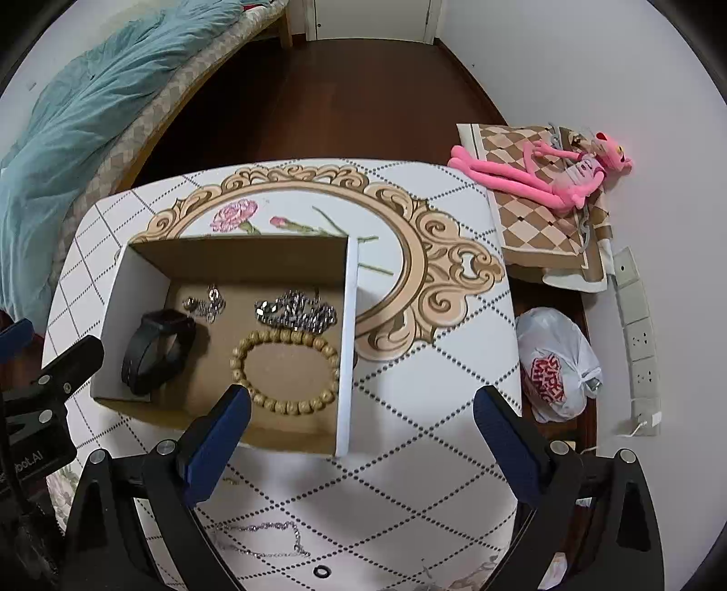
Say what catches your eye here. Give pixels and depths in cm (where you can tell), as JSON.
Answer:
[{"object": "bead bracelet", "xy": [285, 371]}, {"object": "small black ring", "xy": [321, 571]}, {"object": "black watch", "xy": [157, 353], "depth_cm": 19.4}, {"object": "table", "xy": [418, 437], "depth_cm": 18.8}, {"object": "chunky silver chain", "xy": [298, 312]}, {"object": "thin chain", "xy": [268, 541]}]

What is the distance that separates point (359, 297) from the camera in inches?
8.68

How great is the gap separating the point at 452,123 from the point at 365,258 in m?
1.110

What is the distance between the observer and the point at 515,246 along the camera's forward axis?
1.692 feet

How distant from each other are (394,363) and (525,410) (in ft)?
1.970

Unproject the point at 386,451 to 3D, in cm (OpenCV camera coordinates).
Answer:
(1.8, 10.3, 18.4)

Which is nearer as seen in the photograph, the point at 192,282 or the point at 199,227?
the point at 192,282

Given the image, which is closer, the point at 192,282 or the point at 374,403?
the point at 374,403

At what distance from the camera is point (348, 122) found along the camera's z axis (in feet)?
3.045

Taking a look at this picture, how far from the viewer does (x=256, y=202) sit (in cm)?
24.9

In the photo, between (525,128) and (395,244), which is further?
(525,128)

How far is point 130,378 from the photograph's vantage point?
14.1cm

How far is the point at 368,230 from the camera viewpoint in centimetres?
24.0

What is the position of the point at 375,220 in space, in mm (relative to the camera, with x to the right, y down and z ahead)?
(13, -80, 244)

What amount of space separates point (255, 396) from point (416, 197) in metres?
0.227

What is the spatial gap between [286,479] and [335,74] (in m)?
1.644

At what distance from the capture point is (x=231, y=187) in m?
0.256

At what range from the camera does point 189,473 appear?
0.058m
